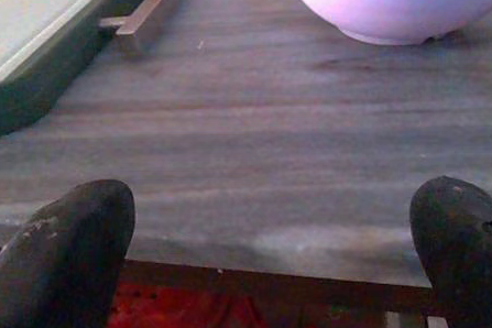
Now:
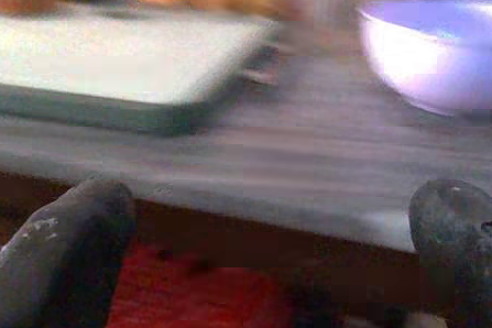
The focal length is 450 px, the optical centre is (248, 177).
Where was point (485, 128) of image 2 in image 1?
[436, 59]
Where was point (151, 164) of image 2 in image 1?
out of view
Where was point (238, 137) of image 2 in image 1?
[83, 125]
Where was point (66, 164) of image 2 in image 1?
out of view
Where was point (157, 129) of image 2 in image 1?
out of view
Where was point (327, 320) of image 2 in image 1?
hidden
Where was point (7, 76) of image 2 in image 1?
out of view
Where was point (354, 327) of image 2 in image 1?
hidden
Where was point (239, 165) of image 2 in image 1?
[75, 176]
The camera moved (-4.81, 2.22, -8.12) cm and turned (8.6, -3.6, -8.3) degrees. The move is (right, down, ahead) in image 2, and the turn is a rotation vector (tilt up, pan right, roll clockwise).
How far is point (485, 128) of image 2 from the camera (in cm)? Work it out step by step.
Same point in image 1: (436, 59)
Lens distortion: small
Corrected for the turn = (436, 59) rotated by (-8.6, 3.6, 8.3) degrees = (476, 157)
Parallax in y = 157 - 128 = 29 px
Pixels from centre = 157 - 177 = -20 px
Depth = (focal length · move down - pixels from centre · move ahead) / parallax = (450 · 2.22 - (-20) · (-8.12)) / 29 = (999 - 162.4) / 29 = 836.6 / 29 = 28.8 cm
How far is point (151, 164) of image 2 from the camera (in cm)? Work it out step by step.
Same point in image 1: out of view, so can't triangulate
Depth by eye ≈ 24.5 cm
